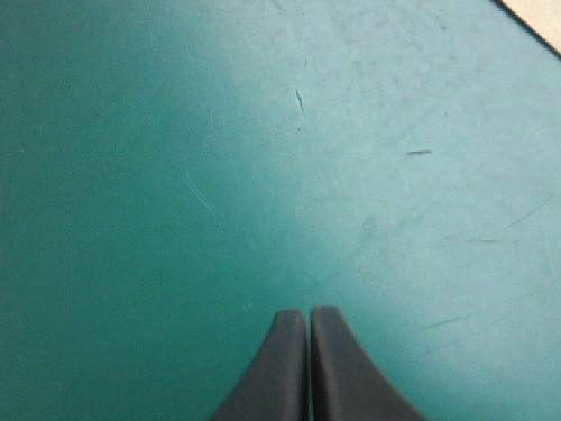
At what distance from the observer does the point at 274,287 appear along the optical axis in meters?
0.21

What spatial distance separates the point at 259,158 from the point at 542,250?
4.31 inches

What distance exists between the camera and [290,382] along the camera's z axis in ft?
0.28

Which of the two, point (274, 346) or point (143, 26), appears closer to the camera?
point (274, 346)

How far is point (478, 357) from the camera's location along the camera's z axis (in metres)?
0.19

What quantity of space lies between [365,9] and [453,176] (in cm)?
7.7

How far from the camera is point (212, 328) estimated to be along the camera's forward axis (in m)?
0.21

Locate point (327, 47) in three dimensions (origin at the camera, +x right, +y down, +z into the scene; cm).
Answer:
(1.9, -6.6, 22.2)

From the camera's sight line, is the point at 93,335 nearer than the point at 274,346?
No

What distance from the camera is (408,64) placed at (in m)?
0.22

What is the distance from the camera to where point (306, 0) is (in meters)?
0.23

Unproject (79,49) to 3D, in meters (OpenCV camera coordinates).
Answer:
(-0.085, -0.068, 0.240)

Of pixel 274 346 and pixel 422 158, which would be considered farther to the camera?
pixel 422 158

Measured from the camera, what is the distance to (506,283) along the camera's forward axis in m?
0.20

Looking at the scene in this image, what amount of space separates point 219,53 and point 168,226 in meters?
0.07

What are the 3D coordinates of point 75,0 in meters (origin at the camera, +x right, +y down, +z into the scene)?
(-0.088, -0.091, 0.244)

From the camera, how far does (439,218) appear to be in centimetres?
20.4

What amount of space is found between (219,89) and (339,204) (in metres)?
0.07

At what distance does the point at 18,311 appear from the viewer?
22.3 centimetres

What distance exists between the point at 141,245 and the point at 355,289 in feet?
0.28

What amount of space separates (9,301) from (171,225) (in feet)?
0.23
